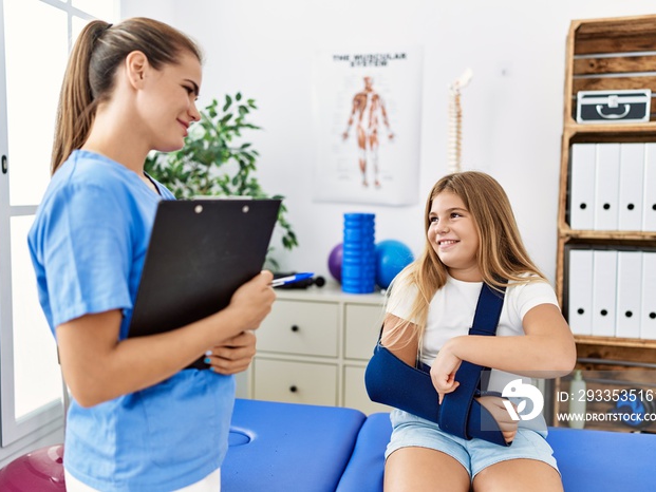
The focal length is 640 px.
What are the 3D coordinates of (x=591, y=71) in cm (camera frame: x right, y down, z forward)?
(110, -73, 270)

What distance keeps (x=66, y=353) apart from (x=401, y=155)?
7.76 ft

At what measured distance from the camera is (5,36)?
1995 mm

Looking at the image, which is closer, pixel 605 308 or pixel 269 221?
pixel 269 221

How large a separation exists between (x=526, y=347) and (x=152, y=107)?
0.90 m

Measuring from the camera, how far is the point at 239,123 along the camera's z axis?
9.05ft

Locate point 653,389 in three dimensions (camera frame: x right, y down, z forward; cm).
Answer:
(132, 58, 261)

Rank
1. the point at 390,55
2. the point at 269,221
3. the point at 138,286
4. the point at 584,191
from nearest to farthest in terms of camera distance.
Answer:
the point at 138,286 → the point at 269,221 → the point at 584,191 → the point at 390,55

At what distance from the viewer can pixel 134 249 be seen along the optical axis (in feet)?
2.68

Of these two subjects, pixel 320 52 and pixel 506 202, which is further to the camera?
pixel 320 52

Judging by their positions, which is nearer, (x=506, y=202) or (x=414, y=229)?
(x=506, y=202)

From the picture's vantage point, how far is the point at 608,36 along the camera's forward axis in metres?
2.66

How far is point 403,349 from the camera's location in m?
1.50

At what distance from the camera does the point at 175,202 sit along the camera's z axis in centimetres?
75

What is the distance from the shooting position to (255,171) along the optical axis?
3055 mm

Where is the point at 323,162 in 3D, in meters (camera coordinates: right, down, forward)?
(-0.02, -0.40, 3.06)

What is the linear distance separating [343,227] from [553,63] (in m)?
1.14

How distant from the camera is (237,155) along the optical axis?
109 inches

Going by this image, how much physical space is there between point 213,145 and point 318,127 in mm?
575

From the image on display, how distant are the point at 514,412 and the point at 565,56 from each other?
184cm

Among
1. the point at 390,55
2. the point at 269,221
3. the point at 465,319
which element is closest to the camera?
the point at 269,221

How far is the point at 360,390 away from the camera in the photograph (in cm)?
266

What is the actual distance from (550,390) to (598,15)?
1601mm
